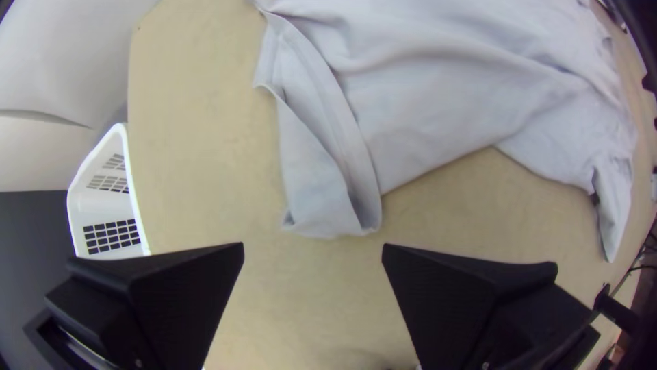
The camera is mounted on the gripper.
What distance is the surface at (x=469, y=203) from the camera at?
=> approx. 6.6in
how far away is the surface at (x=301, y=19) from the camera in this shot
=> approx. 7.1in
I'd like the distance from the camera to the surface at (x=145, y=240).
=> approx. 10.6in
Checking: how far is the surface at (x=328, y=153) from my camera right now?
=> approx. 6.6in
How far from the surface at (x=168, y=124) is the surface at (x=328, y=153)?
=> approx. 8.5in
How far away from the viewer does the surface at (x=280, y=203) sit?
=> approx. 8.3in
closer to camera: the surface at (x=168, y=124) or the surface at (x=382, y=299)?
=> the surface at (x=382, y=299)
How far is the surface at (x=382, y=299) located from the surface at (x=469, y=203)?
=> approx. 4.4in
